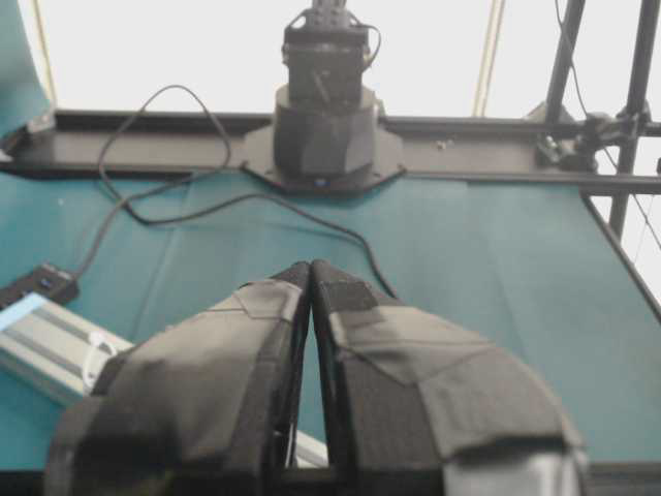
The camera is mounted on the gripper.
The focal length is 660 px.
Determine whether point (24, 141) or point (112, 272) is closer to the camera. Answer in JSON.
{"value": "point (112, 272)"}
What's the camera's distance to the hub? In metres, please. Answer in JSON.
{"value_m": 0.583}
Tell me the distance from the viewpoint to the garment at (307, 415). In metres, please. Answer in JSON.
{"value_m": null}
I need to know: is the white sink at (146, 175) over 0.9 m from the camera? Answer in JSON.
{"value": null}
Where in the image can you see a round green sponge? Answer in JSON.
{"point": null}
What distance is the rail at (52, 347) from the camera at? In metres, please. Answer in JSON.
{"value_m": 0.503}
